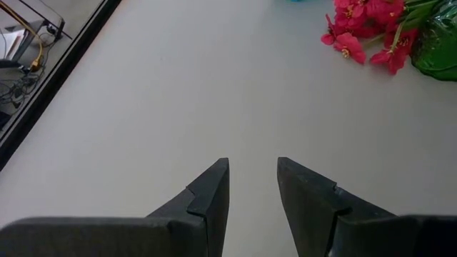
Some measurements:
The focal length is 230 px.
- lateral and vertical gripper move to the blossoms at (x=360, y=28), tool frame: right: 12.5 centimeters; up: 7.4 centimeters
